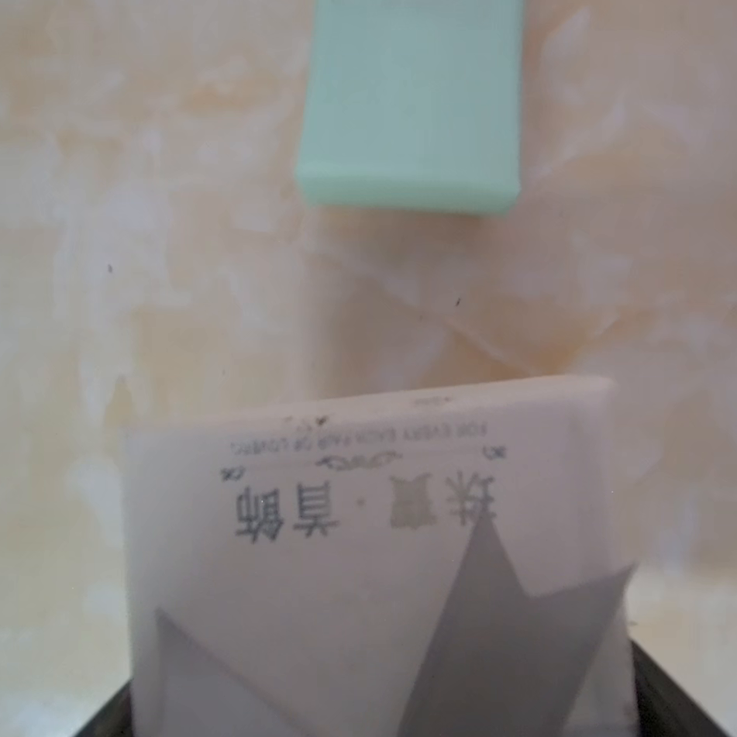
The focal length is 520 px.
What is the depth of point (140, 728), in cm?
7.1
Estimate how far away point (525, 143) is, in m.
0.145
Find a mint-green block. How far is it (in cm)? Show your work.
Pixel: (418, 25)
Edge pixels: (310, 67), (520, 73)
Apparent size = √((520 − 310)² + (73 − 67)²) = 210 px
Physical size ≈ 4.7 cm
Distance from the camera = focal length × physical size / apparent size = 520 × 4.7 / 210 = 11.6 cm
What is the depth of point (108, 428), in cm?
14.3
